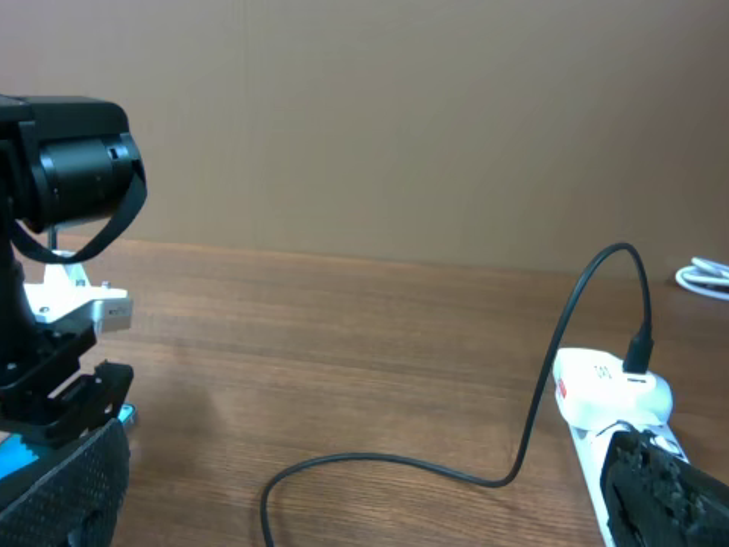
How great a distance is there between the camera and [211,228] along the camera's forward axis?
66.2cm

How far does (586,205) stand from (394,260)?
24.6 centimetres

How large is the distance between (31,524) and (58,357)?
9.15 inches

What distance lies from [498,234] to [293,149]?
0.907 ft

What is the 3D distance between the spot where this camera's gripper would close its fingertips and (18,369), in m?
0.23

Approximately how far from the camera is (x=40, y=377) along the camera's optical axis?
25.5 centimetres

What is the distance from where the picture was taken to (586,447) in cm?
33.3

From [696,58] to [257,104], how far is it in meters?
0.48

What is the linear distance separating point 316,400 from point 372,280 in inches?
8.90

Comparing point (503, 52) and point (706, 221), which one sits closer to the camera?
point (503, 52)

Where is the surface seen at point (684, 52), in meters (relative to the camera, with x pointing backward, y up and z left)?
(-0.512, 0.233, -0.338)

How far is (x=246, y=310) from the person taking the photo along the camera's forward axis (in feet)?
1.70

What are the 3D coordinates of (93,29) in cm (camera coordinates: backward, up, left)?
(-57.1, 28.5, 31.6)

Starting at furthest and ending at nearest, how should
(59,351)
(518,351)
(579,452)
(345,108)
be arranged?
(345,108) > (518,351) > (579,452) > (59,351)

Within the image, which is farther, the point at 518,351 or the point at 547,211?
the point at 547,211

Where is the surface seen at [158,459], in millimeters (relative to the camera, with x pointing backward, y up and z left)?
(-332, -125, 139)

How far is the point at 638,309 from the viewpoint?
0.55 m

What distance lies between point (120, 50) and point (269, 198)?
0.24 meters

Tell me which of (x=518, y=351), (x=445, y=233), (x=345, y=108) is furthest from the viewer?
(x=445, y=233)

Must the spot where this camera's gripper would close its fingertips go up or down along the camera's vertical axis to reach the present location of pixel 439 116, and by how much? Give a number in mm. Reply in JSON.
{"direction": "up", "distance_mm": 216}

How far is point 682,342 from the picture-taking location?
19.36 inches

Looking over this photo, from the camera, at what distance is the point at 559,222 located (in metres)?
0.60

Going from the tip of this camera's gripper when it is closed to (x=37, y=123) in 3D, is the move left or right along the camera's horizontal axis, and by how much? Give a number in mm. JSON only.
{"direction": "left", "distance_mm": 163}

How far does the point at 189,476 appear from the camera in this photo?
12.62 inches

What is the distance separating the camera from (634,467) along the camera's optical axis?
8.5 cm

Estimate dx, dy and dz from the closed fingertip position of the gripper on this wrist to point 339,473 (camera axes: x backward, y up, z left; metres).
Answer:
(-0.233, -0.098, 0.017)

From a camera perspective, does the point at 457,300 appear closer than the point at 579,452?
No
